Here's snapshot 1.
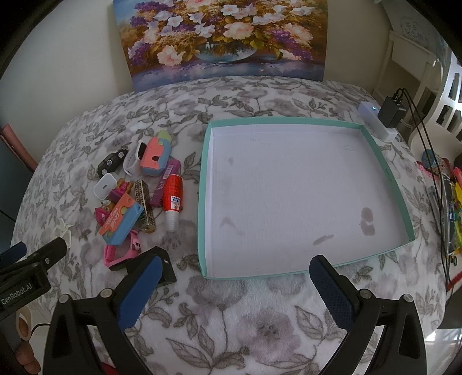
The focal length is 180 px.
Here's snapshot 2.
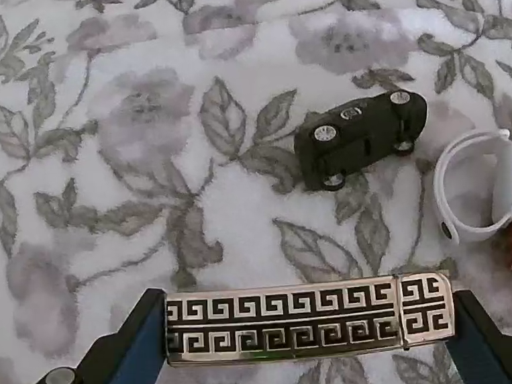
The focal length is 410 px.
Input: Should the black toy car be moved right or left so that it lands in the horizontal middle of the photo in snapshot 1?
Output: right
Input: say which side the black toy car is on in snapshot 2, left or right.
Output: right
